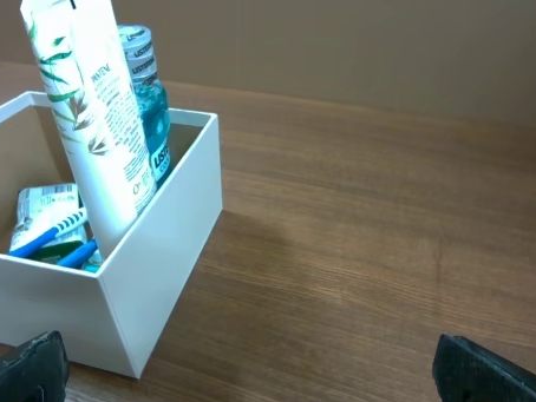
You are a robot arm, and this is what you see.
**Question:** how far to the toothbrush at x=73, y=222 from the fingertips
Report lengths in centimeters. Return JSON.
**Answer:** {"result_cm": 27.3}

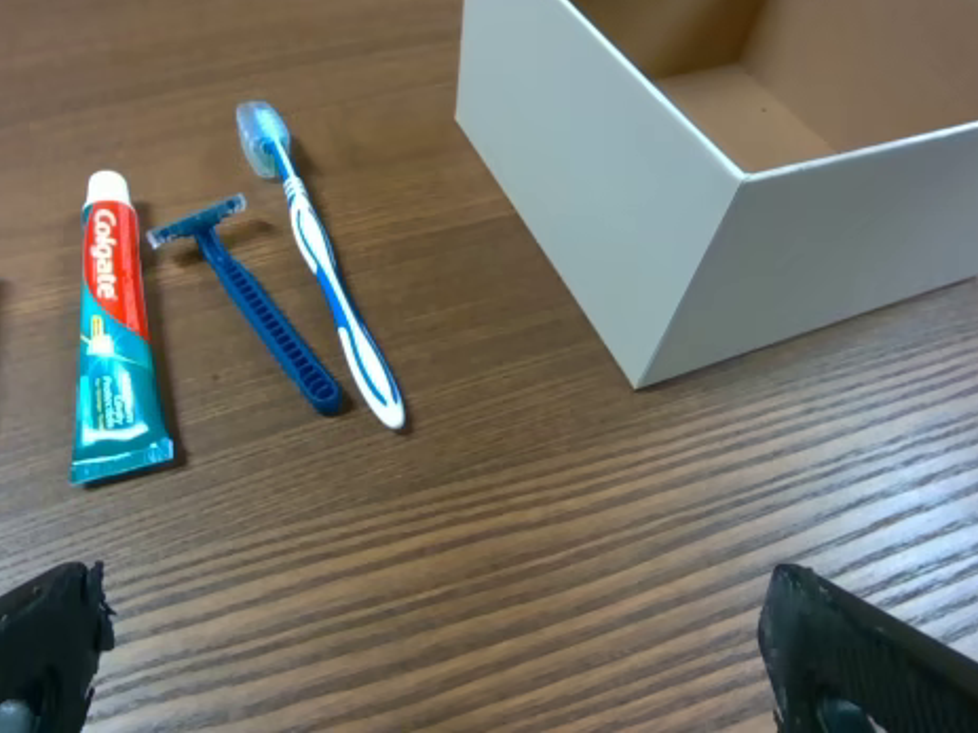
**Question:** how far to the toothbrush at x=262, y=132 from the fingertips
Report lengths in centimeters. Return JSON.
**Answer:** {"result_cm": 26.9}

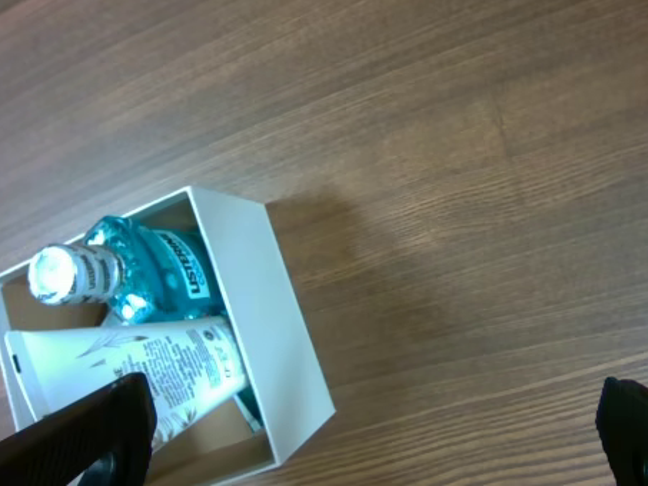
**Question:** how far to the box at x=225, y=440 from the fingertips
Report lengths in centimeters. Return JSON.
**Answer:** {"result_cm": 35.9}

